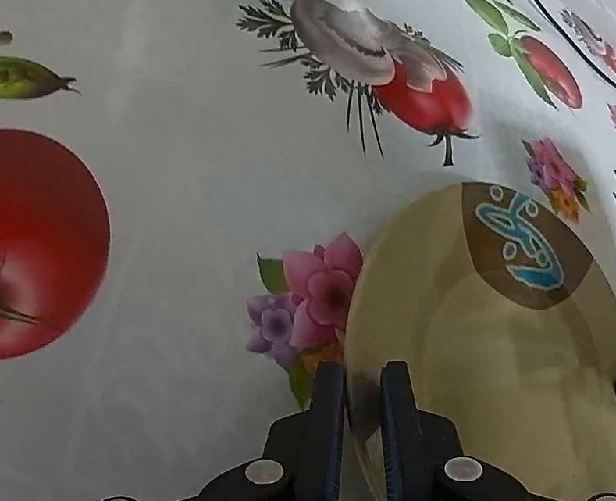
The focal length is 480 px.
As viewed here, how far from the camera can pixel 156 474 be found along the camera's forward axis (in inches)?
4.23

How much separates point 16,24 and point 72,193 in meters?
0.074

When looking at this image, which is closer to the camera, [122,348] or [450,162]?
[122,348]

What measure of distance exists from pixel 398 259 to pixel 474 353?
4.0 centimetres

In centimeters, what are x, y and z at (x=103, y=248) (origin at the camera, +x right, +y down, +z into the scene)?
(-5.6, -0.1, 12.4)

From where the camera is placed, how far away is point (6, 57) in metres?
0.129

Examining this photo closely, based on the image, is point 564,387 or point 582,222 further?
point 582,222

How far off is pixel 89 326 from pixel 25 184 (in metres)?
0.045

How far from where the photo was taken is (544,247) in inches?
6.67

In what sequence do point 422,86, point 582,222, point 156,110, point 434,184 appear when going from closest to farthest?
point 156,110, point 434,184, point 422,86, point 582,222

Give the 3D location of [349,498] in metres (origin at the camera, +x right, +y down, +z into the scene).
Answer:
(0.011, 0.071, 0.125)

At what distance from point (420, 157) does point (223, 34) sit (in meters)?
0.094

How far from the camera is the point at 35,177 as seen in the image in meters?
0.121

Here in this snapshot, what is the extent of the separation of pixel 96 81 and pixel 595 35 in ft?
1.557

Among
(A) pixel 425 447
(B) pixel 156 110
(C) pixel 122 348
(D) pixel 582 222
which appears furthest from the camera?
(D) pixel 582 222

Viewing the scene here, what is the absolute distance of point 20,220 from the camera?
0.116 meters

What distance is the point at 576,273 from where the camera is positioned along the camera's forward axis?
6.69 inches

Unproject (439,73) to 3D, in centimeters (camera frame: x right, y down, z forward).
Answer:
(6.5, -9.0, 22.5)

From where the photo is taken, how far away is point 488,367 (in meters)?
0.147

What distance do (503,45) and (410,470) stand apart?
11.29 inches

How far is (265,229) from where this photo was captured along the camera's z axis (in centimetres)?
14.8

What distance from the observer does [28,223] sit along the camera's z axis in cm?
11.6

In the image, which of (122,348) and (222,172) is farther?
(222,172)
